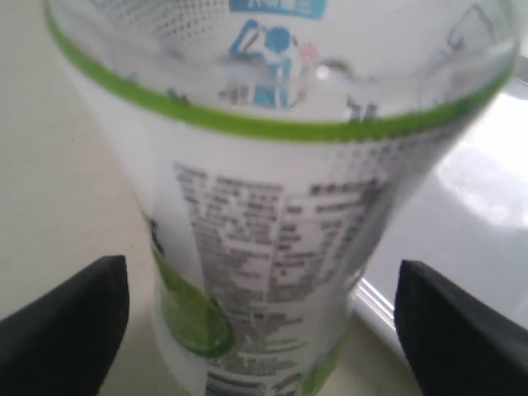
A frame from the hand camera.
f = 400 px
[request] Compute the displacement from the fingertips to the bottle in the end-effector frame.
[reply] 0.000 meters right, then 0.045 meters up, then 0.048 meters back.
